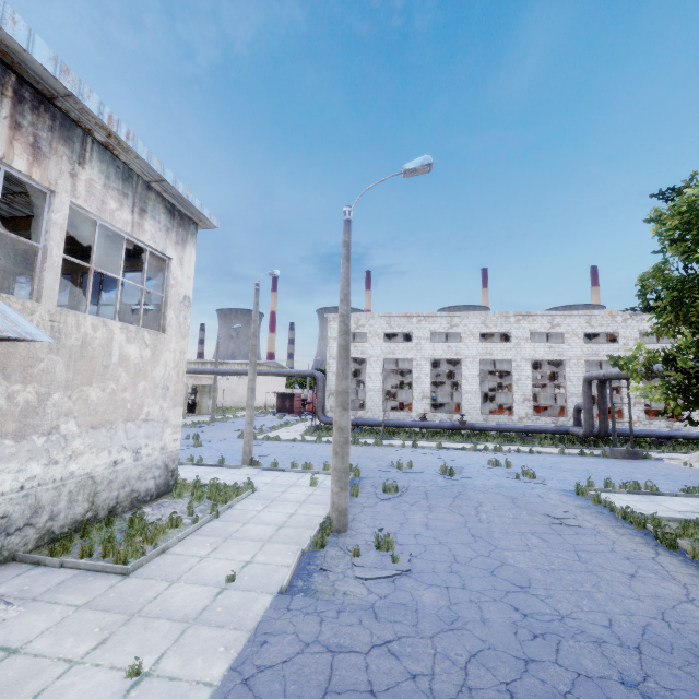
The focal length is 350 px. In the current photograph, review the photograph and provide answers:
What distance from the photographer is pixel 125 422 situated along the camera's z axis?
10062 millimetres

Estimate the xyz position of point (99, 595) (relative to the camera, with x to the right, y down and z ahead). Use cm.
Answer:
(-434, 429, 608)

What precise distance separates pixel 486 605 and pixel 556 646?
1.15 m

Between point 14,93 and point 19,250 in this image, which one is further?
point 19,250

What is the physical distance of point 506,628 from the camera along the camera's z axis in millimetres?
5500

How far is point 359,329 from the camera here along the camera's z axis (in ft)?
114

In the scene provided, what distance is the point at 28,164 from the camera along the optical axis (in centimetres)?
745

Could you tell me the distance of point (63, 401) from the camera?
8250 millimetres

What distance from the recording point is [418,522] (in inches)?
389

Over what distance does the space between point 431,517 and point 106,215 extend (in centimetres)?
1244

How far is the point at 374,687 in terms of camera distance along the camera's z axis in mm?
4340

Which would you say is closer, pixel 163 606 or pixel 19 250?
pixel 163 606

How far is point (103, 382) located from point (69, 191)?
15.6ft

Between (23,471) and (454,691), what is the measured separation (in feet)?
29.2

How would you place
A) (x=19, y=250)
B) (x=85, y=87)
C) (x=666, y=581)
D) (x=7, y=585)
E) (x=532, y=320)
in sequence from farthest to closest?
(x=532, y=320) → (x=19, y=250) → (x=85, y=87) → (x=666, y=581) → (x=7, y=585)

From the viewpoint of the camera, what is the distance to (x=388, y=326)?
3441cm

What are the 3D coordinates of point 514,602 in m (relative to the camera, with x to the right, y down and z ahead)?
(2.94, 4.49, 6.20)

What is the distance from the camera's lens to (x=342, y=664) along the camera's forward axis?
4.69 m

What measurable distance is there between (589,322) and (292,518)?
1284 inches

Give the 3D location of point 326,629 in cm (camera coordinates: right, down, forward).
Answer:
(-36, 430, 537)

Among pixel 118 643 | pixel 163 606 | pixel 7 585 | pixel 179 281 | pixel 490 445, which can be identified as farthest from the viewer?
pixel 490 445

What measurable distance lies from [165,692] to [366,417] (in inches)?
1174
